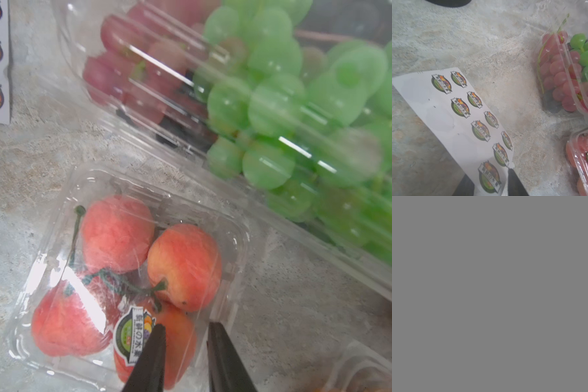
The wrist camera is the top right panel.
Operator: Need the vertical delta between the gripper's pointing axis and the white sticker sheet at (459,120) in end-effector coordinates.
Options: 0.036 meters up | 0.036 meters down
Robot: 0.036 meters up
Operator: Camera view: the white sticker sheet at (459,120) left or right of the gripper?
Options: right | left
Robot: left
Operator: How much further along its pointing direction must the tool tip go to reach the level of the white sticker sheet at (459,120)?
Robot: 0.018 meters
